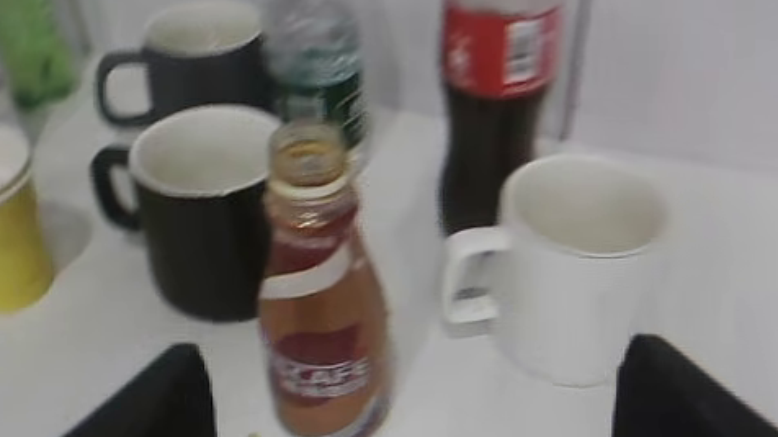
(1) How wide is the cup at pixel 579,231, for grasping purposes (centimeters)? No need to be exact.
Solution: About 9 centimeters.
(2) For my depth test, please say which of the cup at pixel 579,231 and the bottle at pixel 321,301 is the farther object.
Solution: The cup.
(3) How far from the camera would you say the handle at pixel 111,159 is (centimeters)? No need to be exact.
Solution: About 43 centimeters.
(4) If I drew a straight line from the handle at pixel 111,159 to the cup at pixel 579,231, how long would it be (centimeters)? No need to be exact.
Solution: About 25 centimeters.
